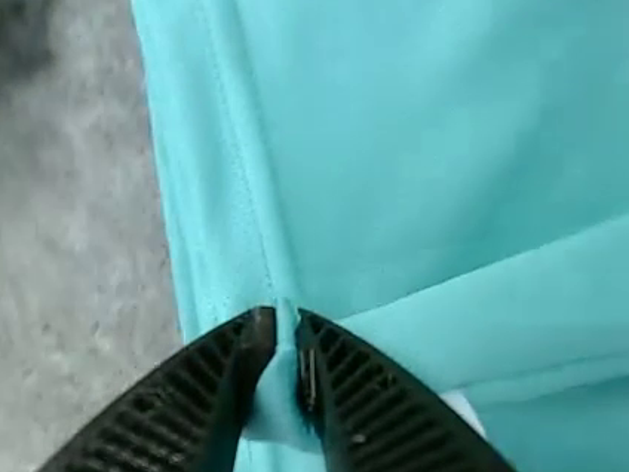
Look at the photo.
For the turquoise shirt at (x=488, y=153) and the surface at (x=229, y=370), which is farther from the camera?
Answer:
It would be the turquoise shirt at (x=488, y=153).
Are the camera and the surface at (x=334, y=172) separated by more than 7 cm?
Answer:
yes
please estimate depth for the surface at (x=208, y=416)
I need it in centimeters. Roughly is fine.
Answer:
Somewhere near 10 cm.
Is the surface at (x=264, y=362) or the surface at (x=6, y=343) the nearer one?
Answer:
The surface at (x=264, y=362) is nearer.
